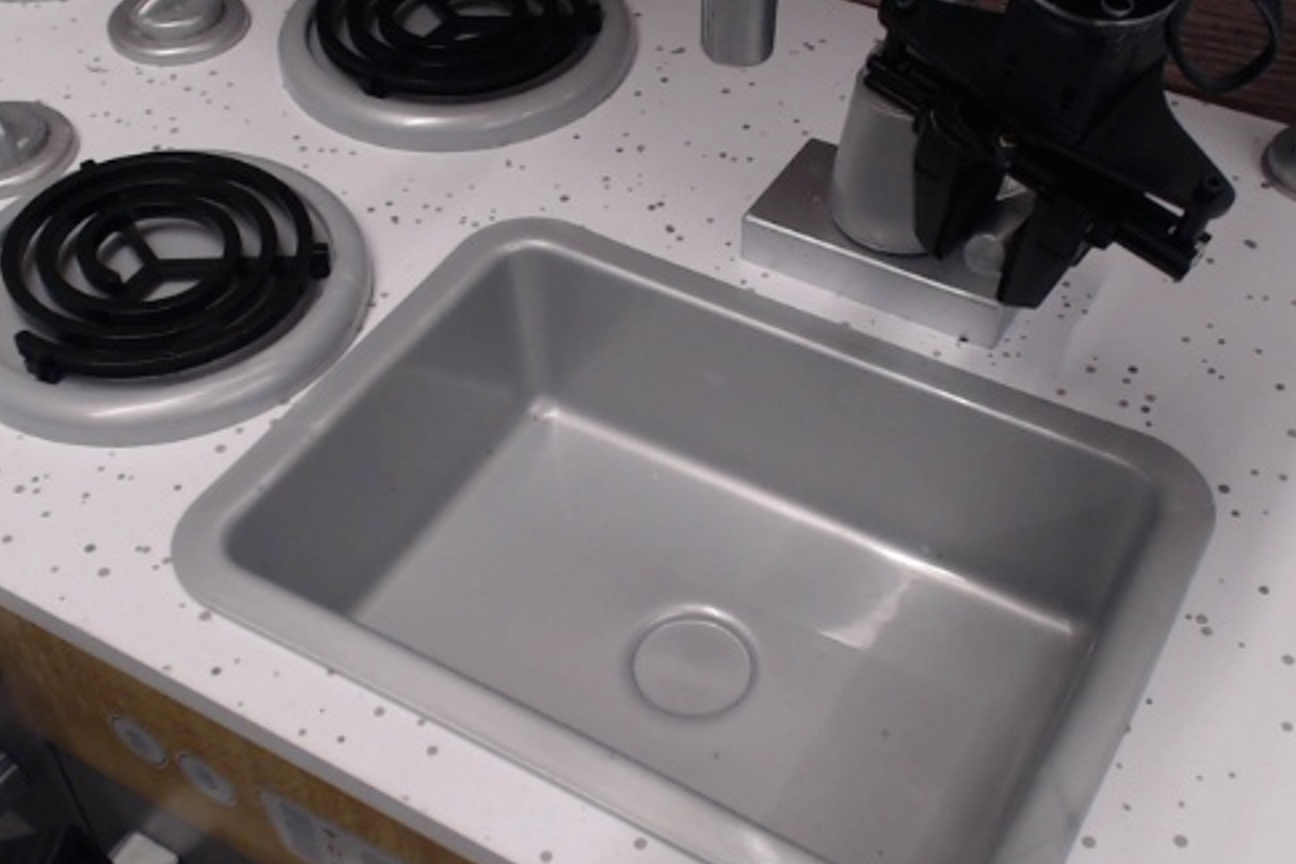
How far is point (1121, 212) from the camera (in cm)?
41.1
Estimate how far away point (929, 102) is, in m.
0.432
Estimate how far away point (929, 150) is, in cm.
42.9
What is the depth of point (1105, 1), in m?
0.361
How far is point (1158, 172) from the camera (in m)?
0.395
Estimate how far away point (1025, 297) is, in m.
0.442
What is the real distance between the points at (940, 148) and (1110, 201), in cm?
4.6
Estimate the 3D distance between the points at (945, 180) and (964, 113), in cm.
1.9
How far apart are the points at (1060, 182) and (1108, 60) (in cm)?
4.7
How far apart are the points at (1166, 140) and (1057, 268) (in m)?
0.043
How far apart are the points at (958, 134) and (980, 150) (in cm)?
1.1
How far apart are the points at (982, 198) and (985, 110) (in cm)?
4.2
